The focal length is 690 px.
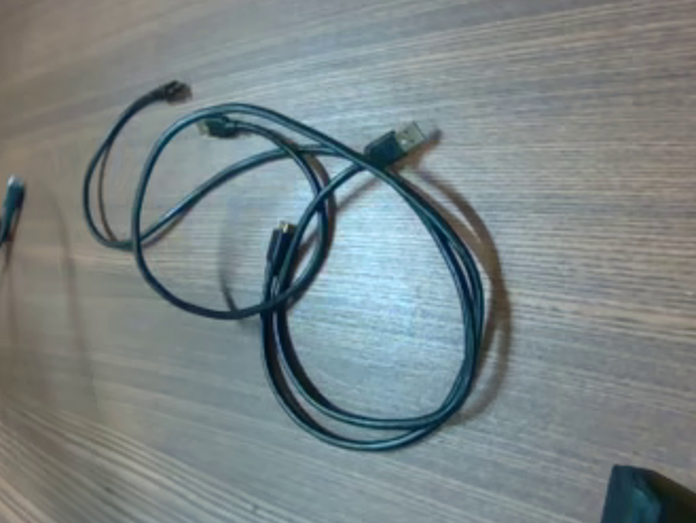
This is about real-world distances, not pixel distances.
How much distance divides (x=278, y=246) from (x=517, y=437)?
0.179 metres

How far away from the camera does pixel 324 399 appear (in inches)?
15.40

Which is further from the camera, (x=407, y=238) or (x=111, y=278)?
(x=111, y=278)

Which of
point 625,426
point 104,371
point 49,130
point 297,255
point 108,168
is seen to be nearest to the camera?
point 625,426

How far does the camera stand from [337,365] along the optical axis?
0.391 meters

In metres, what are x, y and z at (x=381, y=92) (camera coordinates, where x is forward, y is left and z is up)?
(0.400, -0.019, 0.098)

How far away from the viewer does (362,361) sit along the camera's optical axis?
381 mm

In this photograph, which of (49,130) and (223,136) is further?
(49,130)

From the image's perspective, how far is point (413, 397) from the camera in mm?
360

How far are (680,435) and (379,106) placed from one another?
0.741ft

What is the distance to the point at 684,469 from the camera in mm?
286

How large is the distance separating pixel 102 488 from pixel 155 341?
12.0 centimetres

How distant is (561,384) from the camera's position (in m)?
0.318

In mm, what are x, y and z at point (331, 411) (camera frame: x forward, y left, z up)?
(387, 10, -84)

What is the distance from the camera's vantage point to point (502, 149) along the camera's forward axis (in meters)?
0.351

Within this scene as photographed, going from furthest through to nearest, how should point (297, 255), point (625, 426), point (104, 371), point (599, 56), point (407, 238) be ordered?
point (104, 371) > point (297, 255) > point (407, 238) > point (599, 56) > point (625, 426)

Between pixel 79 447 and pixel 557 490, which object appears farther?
pixel 79 447

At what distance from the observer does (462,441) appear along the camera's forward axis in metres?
0.341

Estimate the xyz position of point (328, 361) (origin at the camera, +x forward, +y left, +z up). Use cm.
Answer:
(39.4, 1.2, -5.7)

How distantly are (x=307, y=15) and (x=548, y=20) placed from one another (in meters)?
0.164

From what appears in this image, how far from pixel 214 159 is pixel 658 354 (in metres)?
0.307

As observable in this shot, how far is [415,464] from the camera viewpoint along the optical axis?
0.354 meters

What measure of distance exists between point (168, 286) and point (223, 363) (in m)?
0.081
